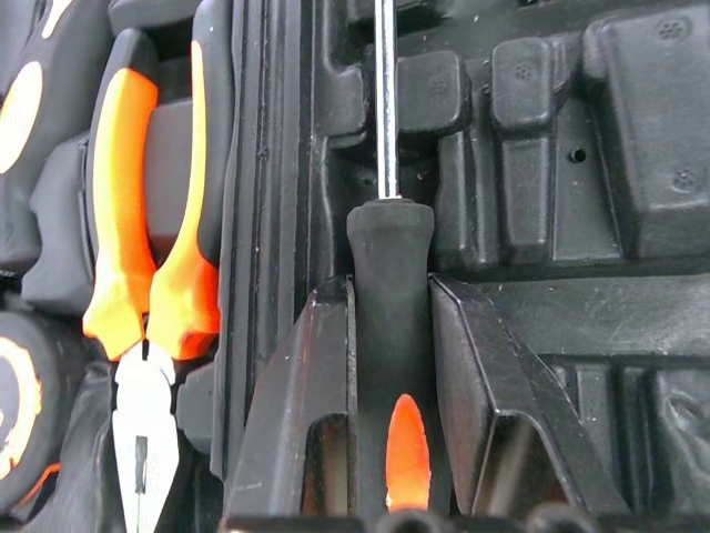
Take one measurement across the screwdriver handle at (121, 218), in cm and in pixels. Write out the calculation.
Real size: about 9.5 cm
Edge pixels: (116, 359), (129, 30)
Size in the image = sqrt((129 - 116)^2 + (359 - 30)^2) = 329 px
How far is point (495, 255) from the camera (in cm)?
9.3
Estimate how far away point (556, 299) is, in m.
0.09
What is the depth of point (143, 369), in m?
0.11
